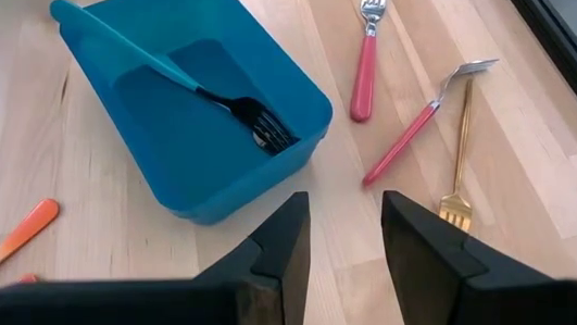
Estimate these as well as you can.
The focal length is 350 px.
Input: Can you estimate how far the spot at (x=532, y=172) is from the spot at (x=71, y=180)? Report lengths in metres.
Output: Just about 0.382 metres.
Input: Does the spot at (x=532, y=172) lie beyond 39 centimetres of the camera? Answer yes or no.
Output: no
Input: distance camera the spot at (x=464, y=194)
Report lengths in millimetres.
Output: 286 millimetres, roughly.
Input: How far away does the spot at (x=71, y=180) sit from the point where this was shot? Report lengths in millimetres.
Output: It's 278 millimetres away.
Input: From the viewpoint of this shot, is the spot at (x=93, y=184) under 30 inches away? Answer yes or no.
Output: yes
